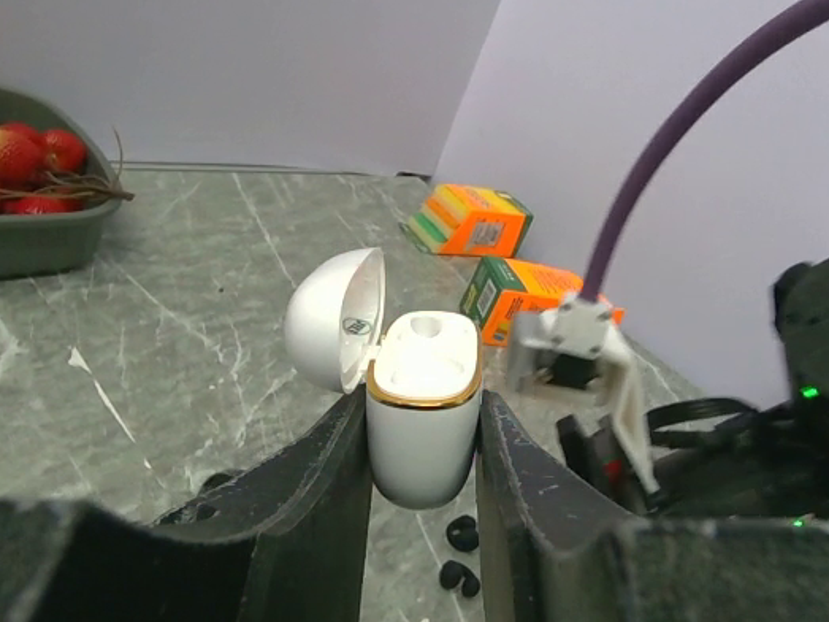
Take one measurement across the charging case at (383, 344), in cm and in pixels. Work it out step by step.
Real span ≈ 5.4 cm
Opposite edges: (326, 261), (469, 469)
Span in pixels = √((469 - 326)² + (469 - 261)²) = 252 px
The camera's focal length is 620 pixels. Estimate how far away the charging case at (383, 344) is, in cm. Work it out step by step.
Depth = focal length · real span / span in pixels = 620 · 5.4 / 252 = 13.3 cm
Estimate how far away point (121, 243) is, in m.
0.561
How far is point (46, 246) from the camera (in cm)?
46.3
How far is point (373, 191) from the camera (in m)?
0.885
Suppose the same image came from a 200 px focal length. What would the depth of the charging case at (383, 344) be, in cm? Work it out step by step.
Depth = focal length · real span / span in pixels = 200 · 5.4 / 252 = 4.3 cm
